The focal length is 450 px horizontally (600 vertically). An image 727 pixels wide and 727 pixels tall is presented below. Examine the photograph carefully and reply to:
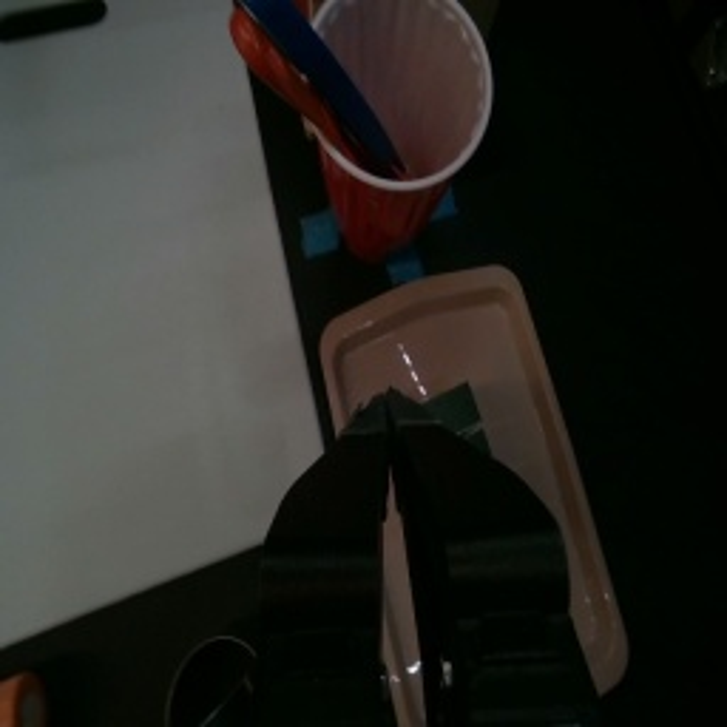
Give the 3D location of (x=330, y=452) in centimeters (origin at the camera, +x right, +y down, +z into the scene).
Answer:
(-0.8, 1.5, 10.2)

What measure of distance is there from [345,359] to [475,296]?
0.329ft

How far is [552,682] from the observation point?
6.5 cm

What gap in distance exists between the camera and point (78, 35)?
342mm

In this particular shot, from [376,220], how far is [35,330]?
23.3 centimetres

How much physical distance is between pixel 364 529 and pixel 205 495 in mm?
232

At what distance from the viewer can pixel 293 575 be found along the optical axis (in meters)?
0.071

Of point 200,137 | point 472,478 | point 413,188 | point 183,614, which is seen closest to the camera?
point 472,478

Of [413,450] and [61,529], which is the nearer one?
[413,450]

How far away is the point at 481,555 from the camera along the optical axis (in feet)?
0.235

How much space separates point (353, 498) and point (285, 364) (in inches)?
8.87

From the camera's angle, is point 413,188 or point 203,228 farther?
point 203,228

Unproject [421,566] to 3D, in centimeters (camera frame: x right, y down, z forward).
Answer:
(1.3, 3.7, 10.8)

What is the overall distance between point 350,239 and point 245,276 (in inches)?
3.04

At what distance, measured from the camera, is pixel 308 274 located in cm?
31.9

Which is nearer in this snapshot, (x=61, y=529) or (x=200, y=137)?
(x=61, y=529)

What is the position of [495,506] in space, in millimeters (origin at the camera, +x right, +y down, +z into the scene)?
(23, 19, 80)

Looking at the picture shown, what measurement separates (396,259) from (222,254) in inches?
4.90

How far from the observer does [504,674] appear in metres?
0.066

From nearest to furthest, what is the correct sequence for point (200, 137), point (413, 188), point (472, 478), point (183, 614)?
point (472, 478)
point (413, 188)
point (183, 614)
point (200, 137)

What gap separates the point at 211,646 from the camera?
24.2cm

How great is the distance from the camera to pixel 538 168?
1.169 ft

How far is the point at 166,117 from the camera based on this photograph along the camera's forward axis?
33.4 cm
